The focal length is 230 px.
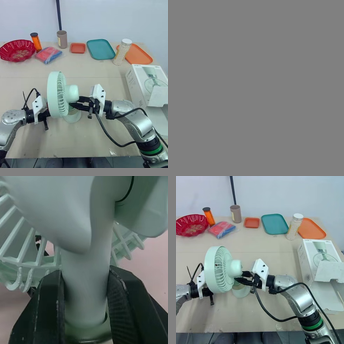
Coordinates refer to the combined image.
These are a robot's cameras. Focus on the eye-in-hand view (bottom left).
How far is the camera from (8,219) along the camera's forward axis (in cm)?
8.4

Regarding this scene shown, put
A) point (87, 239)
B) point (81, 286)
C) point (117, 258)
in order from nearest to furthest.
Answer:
point (87, 239) → point (81, 286) → point (117, 258)

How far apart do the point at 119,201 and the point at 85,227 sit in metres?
0.018

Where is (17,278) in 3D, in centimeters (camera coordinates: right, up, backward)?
(-2.8, -0.8, -9.5)

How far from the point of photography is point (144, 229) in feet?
0.220

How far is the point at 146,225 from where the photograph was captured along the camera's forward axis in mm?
66

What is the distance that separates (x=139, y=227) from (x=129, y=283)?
1.9 centimetres

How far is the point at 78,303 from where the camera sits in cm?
8.9

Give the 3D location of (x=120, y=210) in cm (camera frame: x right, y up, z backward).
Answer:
(1.1, 1.5, -7.0)

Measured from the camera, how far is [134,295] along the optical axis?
0.231 ft

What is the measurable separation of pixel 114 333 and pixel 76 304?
0.018 m

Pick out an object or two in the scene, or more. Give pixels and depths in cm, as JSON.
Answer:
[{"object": "pale green stem", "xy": [85, 272], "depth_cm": 8.0}]

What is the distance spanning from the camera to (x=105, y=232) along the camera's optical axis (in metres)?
0.072

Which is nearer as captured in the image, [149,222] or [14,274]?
[149,222]

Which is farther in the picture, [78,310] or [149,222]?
[78,310]

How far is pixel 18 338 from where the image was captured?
0.208 feet

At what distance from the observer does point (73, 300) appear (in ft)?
0.289
